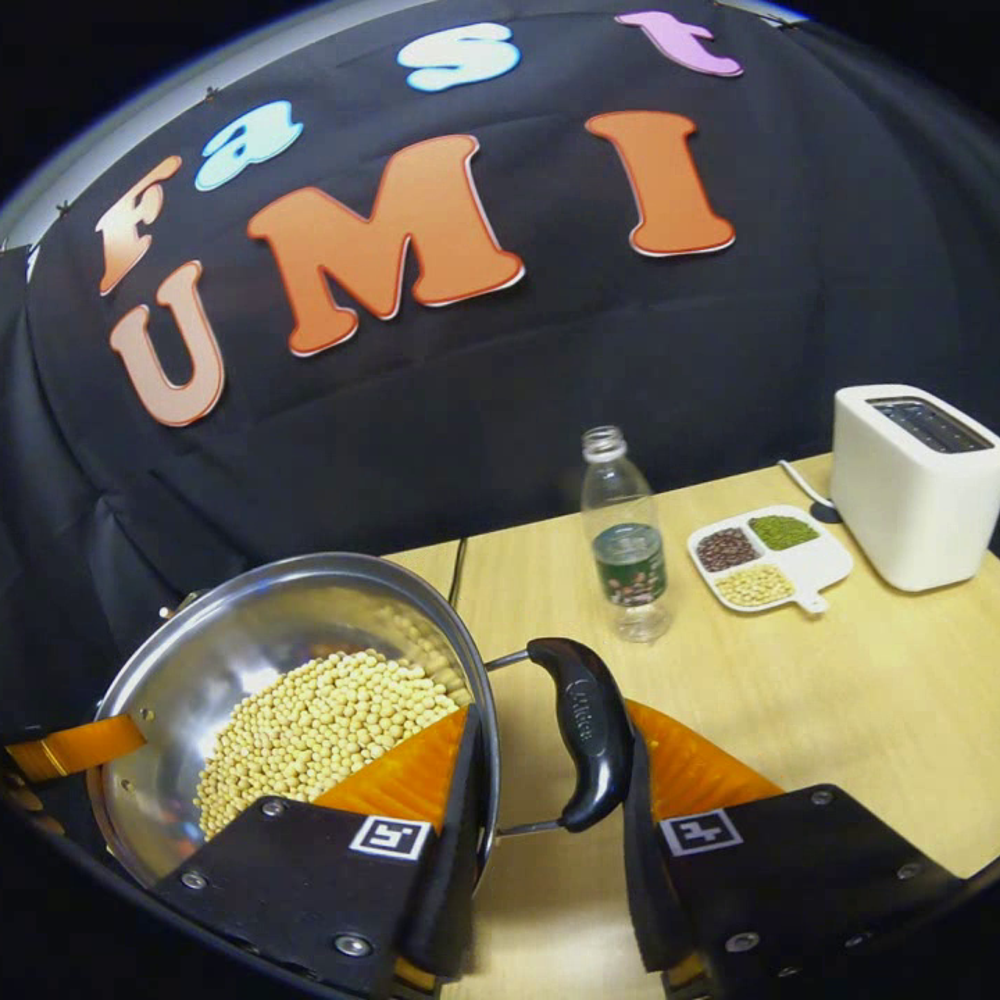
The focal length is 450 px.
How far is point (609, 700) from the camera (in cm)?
11.7
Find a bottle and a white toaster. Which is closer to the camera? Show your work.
Bottle: pixel (620, 518), depth ≈ 35.3 cm
White toaster: pixel (897, 495), depth ≈ 30.9 cm
Compare the depths: 30.9 < 35.3
Answer: white toaster
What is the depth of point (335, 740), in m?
0.18
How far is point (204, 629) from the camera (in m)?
0.22
